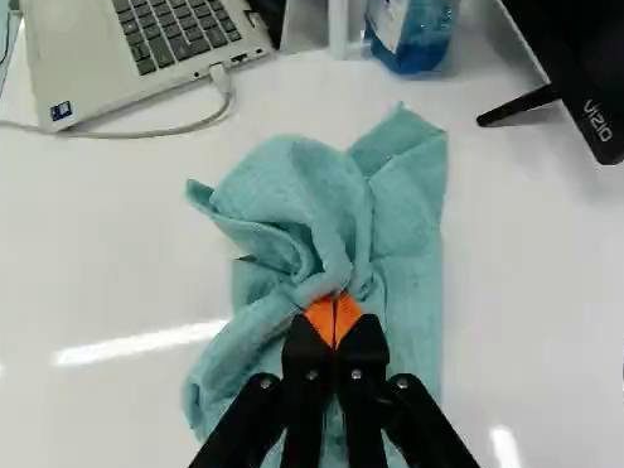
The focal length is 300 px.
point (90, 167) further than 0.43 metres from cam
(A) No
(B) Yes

(A) No

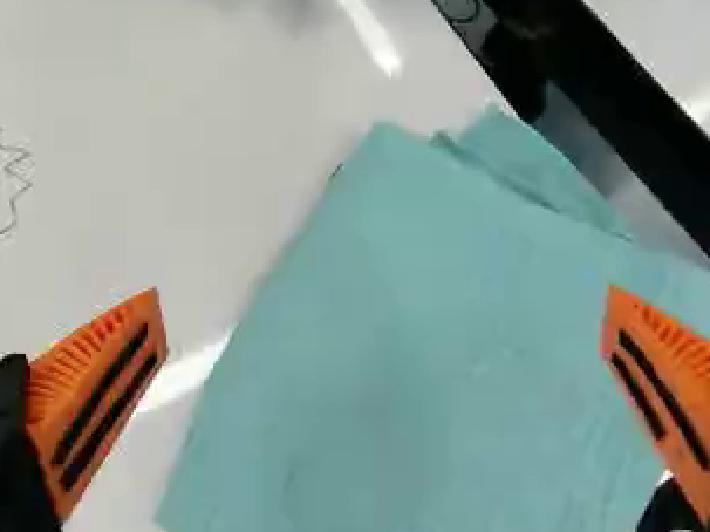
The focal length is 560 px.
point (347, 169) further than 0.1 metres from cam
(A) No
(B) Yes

(B) Yes

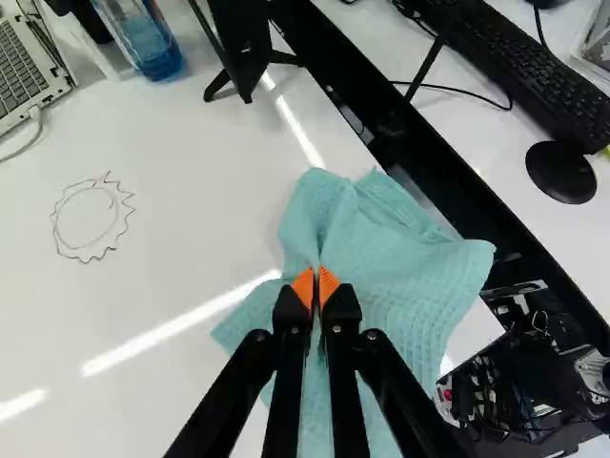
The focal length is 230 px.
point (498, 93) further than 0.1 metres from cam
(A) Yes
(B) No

(A) Yes

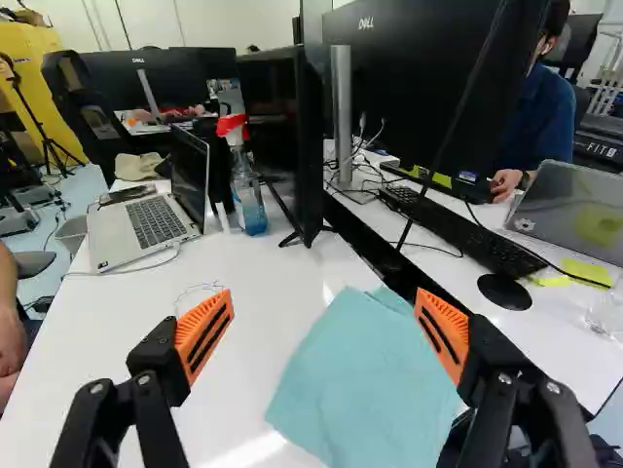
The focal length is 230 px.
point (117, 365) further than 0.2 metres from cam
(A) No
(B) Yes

(B) Yes

